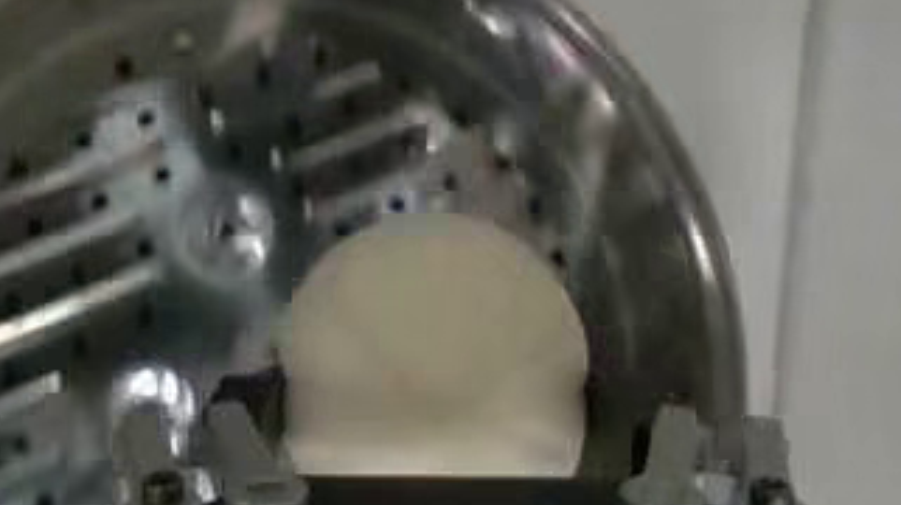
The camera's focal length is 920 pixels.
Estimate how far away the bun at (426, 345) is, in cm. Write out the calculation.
True size ≈ 7.4 cm
Opposite edges: (287, 345), (585, 345)
Apparent size = 585 − 287 = 298 px
Depth = focal length × true size / apparent size = 920 × 7.4 / 298 = 22.8 cm
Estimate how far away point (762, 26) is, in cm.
60.4
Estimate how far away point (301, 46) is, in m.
0.368
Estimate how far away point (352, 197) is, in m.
0.360
